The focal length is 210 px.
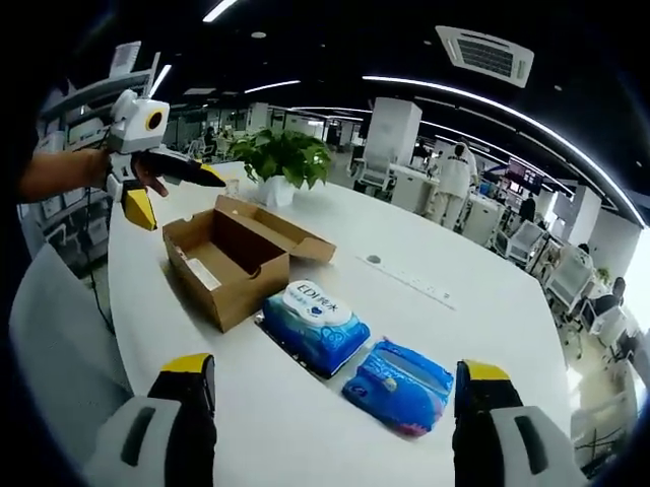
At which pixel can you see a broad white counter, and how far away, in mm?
[427, 304], 445 mm

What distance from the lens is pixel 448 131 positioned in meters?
4.881

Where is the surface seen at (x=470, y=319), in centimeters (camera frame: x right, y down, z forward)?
(31.7, 13.6, 42.2)

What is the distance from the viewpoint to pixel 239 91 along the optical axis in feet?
14.603

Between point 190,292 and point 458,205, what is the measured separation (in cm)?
288.5

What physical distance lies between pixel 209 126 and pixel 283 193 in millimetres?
6679

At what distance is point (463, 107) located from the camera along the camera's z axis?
342.3 cm

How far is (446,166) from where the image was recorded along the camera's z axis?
2274 millimetres

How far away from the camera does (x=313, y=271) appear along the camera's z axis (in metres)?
0.483

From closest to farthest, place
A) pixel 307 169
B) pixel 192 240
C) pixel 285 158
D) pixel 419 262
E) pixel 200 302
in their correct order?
pixel 200 302
pixel 192 240
pixel 419 262
pixel 285 158
pixel 307 169

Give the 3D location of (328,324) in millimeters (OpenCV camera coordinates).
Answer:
(-10, 83, 277)

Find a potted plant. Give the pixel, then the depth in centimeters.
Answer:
[276,157], 64.5 centimeters

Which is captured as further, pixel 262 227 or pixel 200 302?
pixel 262 227

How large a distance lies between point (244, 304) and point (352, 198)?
0.861 m

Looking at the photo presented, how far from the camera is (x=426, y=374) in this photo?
0.771ft

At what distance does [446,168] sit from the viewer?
7.503 ft

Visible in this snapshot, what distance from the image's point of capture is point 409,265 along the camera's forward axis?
0.578 m

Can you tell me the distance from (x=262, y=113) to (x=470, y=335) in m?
7.523
